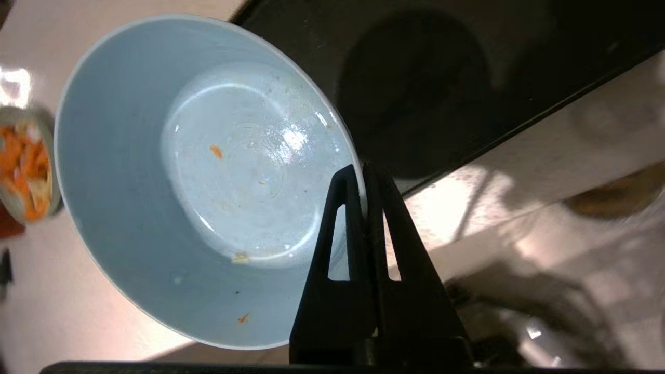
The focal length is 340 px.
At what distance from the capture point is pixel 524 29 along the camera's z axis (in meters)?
0.255

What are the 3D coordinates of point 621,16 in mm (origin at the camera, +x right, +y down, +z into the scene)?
(197, -118, 228)

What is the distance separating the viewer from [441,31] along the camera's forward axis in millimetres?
283

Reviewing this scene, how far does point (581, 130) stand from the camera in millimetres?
250

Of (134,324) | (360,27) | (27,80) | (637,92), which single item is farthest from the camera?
(27,80)

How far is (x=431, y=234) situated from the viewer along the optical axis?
0.310 meters

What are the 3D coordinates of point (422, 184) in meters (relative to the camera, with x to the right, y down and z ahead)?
(0.080, -0.004, 0.306)

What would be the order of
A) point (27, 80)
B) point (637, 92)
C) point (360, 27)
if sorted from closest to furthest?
point (637, 92)
point (360, 27)
point (27, 80)

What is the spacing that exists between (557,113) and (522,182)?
0.058 m

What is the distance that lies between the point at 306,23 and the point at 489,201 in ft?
0.802

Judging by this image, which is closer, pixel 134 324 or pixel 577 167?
pixel 577 167

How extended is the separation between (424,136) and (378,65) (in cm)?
7.9

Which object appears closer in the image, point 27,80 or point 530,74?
point 530,74

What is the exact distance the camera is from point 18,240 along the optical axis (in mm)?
652

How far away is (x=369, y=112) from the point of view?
1.049ft

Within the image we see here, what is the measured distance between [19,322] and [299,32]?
32.33 inches

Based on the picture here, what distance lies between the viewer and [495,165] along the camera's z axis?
279 mm

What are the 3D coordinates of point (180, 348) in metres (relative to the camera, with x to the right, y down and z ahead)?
(-0.212, 0.220, 0.459)

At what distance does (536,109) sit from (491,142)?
1.55 inches

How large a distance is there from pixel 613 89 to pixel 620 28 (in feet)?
0.133

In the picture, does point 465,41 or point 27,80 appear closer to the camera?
point 465,41

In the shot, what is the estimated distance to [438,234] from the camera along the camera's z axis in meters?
0.307

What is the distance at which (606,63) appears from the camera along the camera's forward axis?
0.235 m
